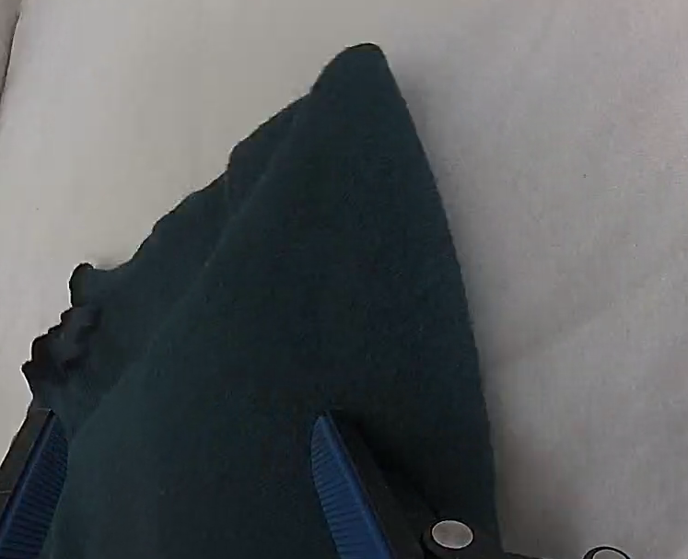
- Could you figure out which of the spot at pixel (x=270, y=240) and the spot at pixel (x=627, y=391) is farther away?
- the spot at pixel (x=270, y=240)
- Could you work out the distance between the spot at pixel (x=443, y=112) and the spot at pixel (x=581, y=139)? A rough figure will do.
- 41 millimeters
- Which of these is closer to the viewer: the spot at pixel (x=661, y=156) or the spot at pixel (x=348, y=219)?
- the spot at pixel (x=661, y=156)
